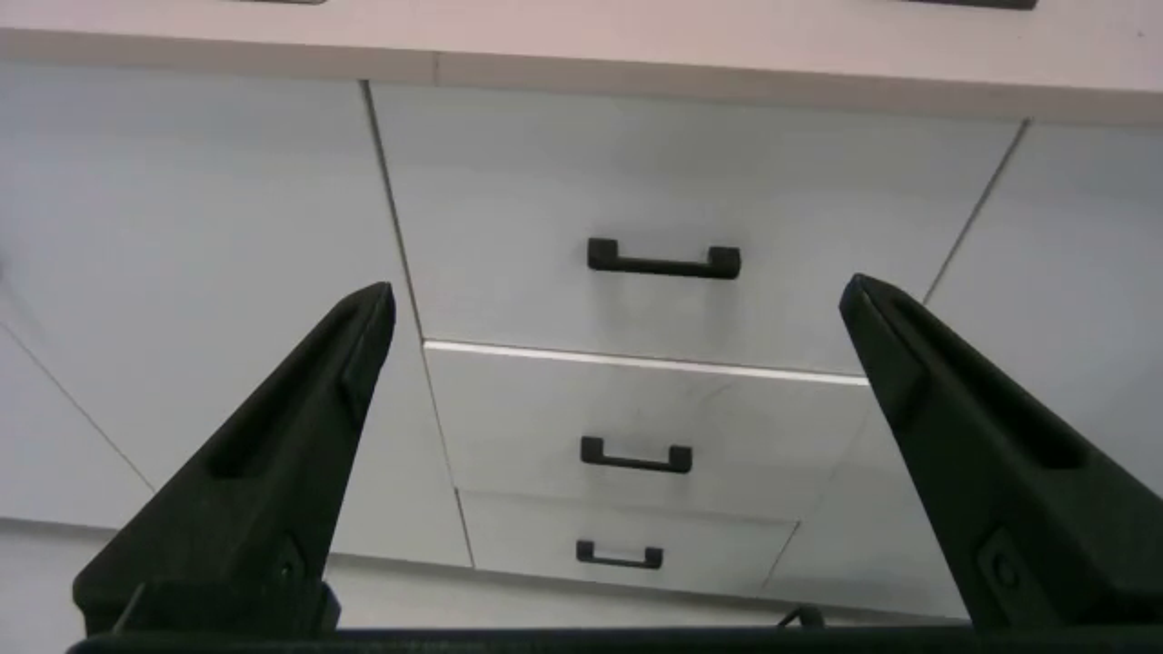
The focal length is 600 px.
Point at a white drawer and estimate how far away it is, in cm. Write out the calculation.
Location: (720, 553)
Endpoints: (468, 530), (775, 561)
Apparent size = √((775 − 468)² + (561 − 530)²) = 309 px
Real size ≈ 36.0 cm
Distance = focal length × real size ÷ apparent size = 600 × 36.0 ÷ 309 = 69.9 cm
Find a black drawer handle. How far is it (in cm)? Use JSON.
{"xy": [651, 556], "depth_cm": 70.0}
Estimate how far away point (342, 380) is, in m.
0.101
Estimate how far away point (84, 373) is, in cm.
56.2
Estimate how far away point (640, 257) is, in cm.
41.6
